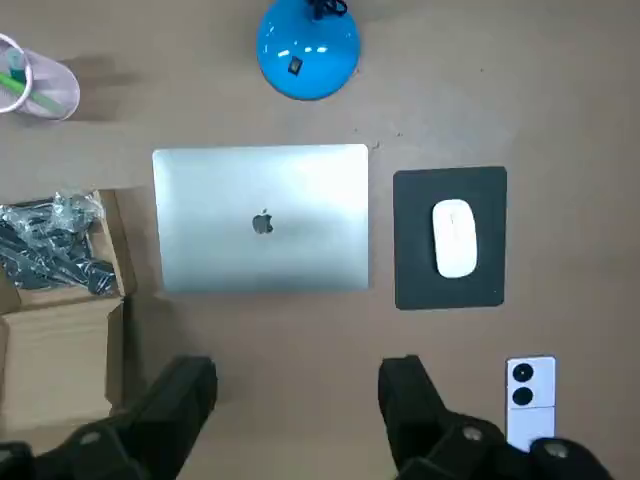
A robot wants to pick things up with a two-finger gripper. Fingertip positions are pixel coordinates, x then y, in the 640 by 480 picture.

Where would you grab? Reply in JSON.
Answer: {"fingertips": [[425, 240], [477, 235]]}

